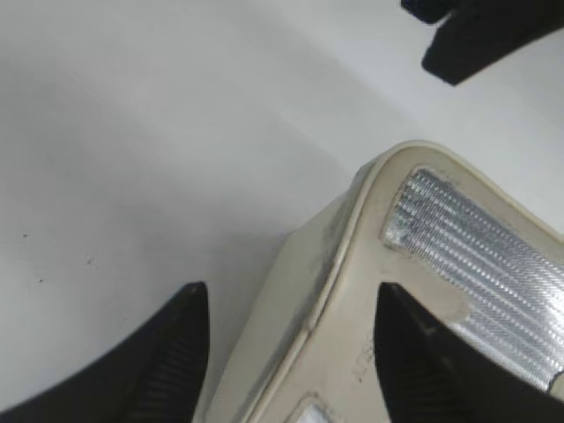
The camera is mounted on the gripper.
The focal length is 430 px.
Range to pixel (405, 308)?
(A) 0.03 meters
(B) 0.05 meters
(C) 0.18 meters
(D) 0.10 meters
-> (D) 0.10 meters
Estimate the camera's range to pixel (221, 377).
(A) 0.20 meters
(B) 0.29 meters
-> (B) 0.29 meters
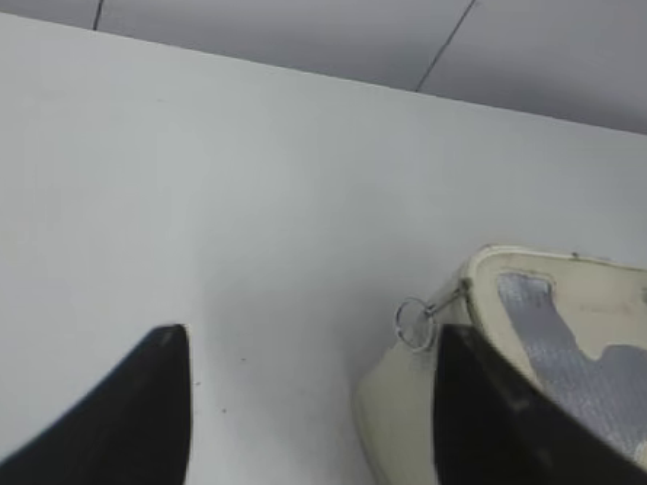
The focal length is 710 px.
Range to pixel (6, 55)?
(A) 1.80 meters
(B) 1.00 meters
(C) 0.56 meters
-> (C) 0.56 meters
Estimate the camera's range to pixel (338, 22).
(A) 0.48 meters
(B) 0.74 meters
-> (B) 0.74 meters
